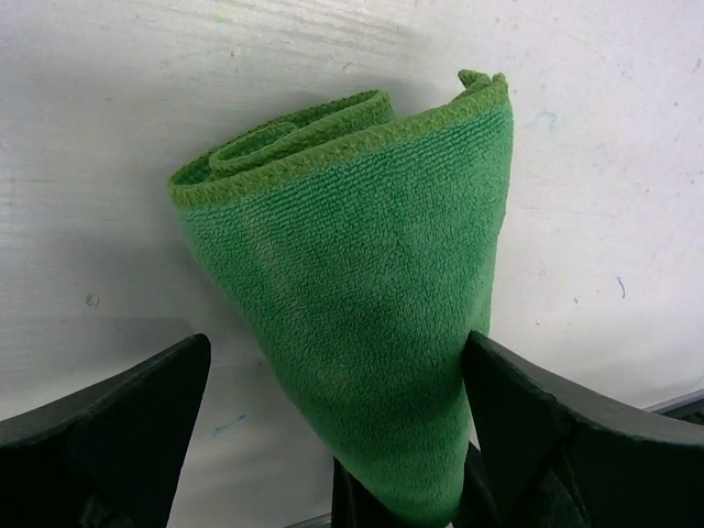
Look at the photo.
Give me the range from the camera to the surface at column 652, row 398. 39.7 cm
Relative to the surface at column 179, row 461, how far back does the surface at column 673, row 371 sit? 26.9 cm
If you measured from the camera, would the surface at column 461, row 23 or the surface at column 29, row 118 be closer? the surface at column 29, row 118
I'd like the distance from the camera to the surface at column 370, row 452. 13.7 cm
Depth estimate for the surface at column 363, row 323, please. 11.4 cm
Estimate the true distance between the surface at column 363, row 323 and the surface at column 370, row 452. 5.0 cm
